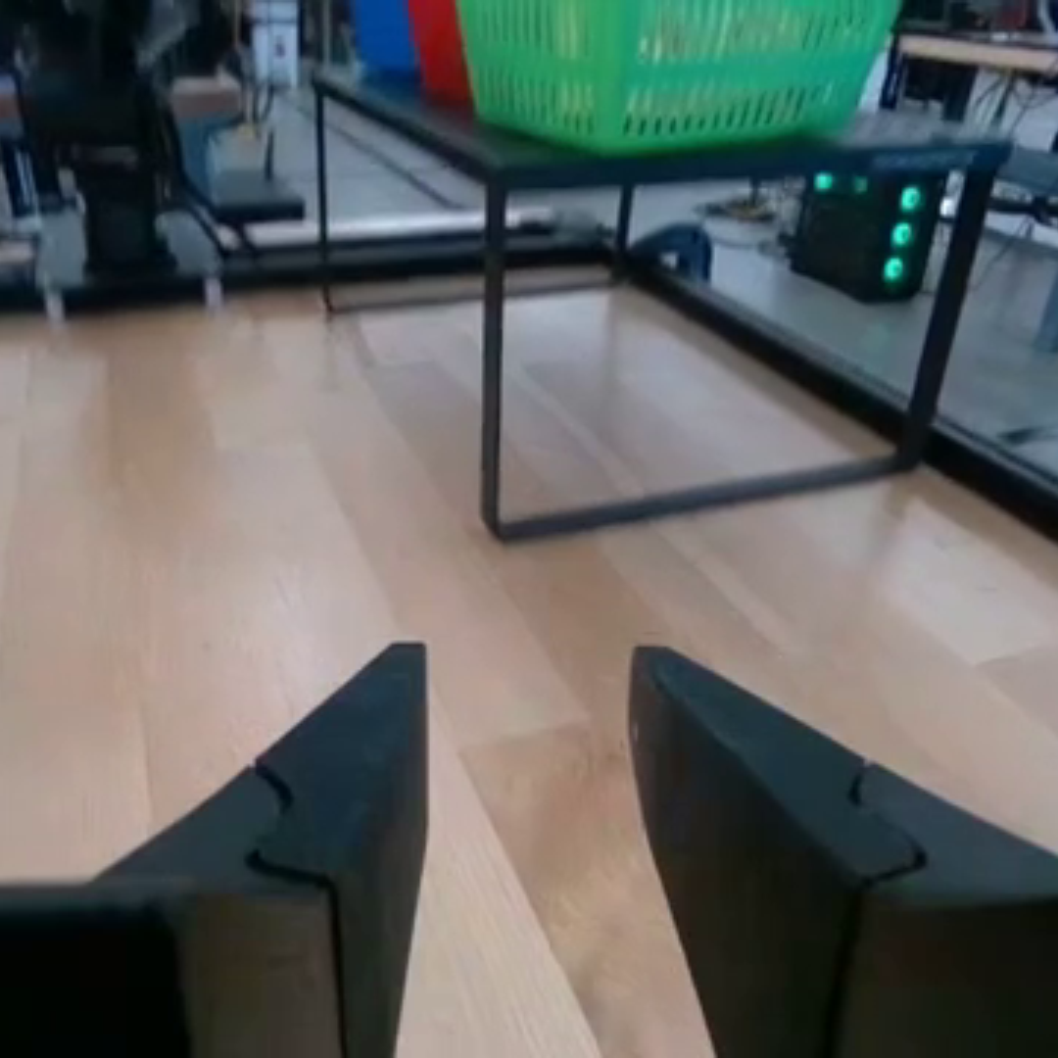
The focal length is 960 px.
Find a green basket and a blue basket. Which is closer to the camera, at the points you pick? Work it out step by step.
Green basket: pixel (609, 74), depth ≈ 32.6 cm
Blue basket: pixel (392, 57), depth ≈ 55.9 cm
Comparison: 32.6 < 55.9
Answer: green basket
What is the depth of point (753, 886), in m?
0.075
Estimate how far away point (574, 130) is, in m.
0.352
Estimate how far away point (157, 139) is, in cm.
62.9
